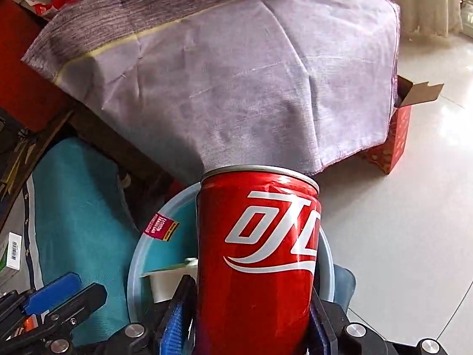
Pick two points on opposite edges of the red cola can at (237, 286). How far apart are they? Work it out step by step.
Actual span ≈ 4.2 cm
Opposite edges: (198, 284), (311, 292)
Span in the image = √((311 - 198)² + (292 - 284)²) = 113 px
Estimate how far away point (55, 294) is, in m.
0.165
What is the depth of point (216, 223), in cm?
9.1
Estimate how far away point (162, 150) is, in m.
0.351
